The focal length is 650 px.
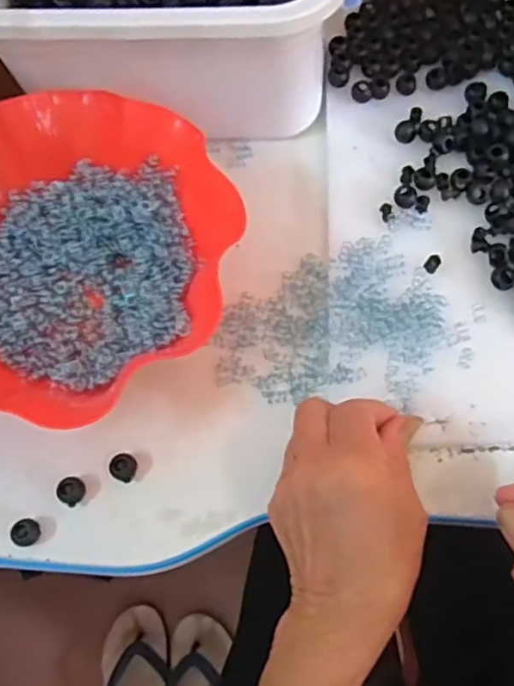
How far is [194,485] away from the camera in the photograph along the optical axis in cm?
39.3

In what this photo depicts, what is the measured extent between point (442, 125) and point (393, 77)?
56 mm

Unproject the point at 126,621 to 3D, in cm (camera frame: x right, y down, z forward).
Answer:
(-18.8, 41.0, 96.7)

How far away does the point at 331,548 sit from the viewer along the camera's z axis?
29.9cm

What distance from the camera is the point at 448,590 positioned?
0.480 m

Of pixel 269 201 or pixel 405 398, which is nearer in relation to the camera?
pixel 405 398

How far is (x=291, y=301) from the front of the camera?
17.00 inches

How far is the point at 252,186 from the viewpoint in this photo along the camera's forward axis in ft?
1.572

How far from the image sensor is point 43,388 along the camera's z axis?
0.419m

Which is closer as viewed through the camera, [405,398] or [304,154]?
[405,398]

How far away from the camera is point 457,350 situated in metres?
0.391

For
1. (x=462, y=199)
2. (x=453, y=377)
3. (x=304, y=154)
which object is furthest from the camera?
(x=304, y=154)

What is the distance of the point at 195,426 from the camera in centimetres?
40.9

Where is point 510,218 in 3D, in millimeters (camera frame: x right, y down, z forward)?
(169, -83, 419)

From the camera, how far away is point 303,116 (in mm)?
481

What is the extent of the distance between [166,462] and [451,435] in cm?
17.3

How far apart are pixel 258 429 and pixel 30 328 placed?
16.3 centimetres

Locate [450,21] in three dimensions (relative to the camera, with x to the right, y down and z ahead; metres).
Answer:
(0.150, -0.247, 0.496)

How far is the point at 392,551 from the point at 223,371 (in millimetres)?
168

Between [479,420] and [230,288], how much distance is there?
184 millimetres

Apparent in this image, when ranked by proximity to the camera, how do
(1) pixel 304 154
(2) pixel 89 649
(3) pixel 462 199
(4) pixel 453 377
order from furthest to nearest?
(2) pixel 89 649, (1) pixel 304 154, (3) pixel 462 199, (4) pixel 453 377

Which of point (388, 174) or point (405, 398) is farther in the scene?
point (388, 174)

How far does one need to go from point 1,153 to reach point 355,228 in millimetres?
240
